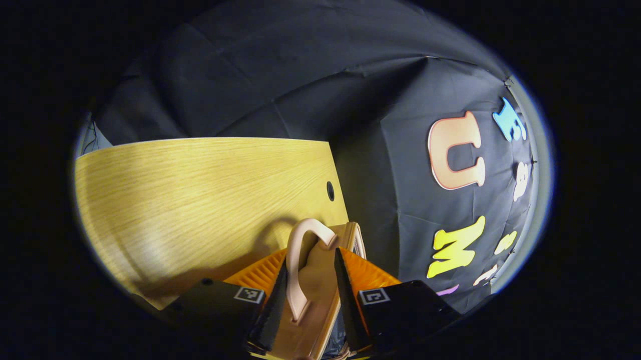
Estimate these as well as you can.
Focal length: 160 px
the depth at the point at x=221, y=211 (millimetres)? Return JSON. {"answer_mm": 98}
camera to the point at x=231, y=198 longer than camera to the point at x=331, y=216? Return JSON. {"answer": false}
Where along the depth axis is the point at x=287, y=70, counting from the camera (millimetres)? Return JSON. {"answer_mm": 292}
